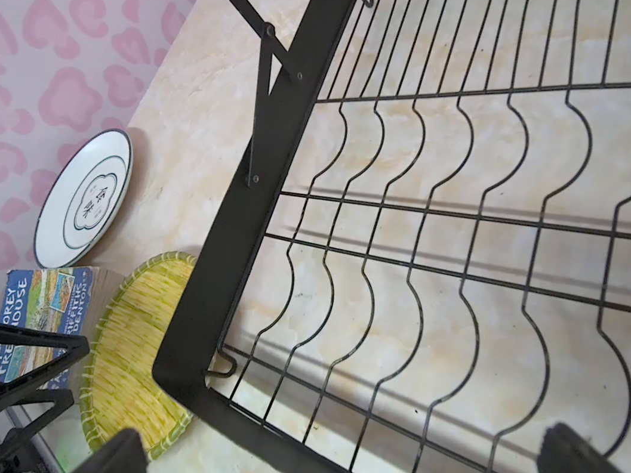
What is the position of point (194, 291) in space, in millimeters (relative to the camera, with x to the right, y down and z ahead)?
(-87, 37, 300)

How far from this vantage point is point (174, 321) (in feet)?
0.95

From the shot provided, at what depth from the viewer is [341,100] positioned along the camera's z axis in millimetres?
366

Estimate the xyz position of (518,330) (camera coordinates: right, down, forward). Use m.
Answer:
(0.119, 0.051, 0.230)

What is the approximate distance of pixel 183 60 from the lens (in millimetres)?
608

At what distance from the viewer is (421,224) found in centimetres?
27.9

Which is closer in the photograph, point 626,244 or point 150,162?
point 626,244

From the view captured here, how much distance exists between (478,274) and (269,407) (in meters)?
0.17

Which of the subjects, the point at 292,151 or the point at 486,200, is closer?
the point at 486,200

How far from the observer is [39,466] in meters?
0.43

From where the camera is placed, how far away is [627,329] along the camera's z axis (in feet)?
0.67

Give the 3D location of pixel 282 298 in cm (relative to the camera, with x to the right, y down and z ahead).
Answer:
(-2.7, 4.8, 33.9)

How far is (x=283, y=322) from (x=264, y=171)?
11.7 centimetres

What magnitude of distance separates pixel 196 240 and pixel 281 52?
0.21 meters

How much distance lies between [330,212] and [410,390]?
0.15m

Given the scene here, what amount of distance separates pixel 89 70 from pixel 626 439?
76.5 cm

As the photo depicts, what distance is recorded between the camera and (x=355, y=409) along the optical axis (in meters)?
0.26

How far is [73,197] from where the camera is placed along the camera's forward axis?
61.3 centimetres

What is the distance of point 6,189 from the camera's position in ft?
2.01

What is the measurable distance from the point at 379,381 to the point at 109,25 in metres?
0.68

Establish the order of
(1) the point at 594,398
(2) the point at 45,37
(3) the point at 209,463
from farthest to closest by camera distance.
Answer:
(2) the point at 45,37, (3) the point at 209,463, (1) the point at 594,398

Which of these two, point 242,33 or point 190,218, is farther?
point 242,33

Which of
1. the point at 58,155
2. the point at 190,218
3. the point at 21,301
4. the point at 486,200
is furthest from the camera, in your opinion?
the point at 58,155
